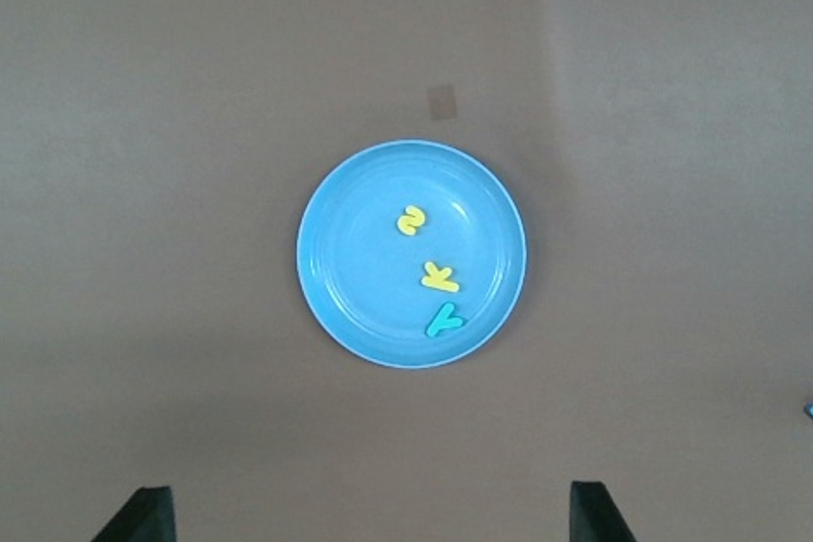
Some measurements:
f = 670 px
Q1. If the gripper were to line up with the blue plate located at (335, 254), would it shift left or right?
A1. left

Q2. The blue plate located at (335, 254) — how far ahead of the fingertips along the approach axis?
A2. 43.2 centimetres

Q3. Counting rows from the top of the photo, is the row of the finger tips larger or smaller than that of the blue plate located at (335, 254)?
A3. larger

